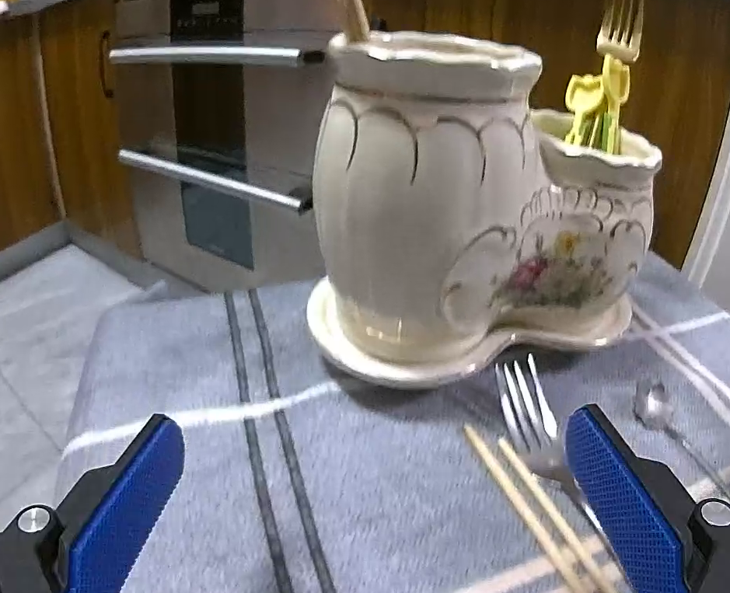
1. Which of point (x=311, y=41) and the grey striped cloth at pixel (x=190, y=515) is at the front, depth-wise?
The grey striped cloth at pixel (x=190, y=515)
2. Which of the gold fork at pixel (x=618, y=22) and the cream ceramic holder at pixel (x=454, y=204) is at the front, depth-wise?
The cream ceramic holder
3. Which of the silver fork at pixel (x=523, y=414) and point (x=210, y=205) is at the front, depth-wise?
The silver fork at pixel (x=523, y=414)
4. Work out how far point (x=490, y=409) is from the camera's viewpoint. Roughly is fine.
~22 centimeters
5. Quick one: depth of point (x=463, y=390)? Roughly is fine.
~23 centimeters
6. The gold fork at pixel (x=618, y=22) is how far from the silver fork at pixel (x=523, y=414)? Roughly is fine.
~24 centimeters
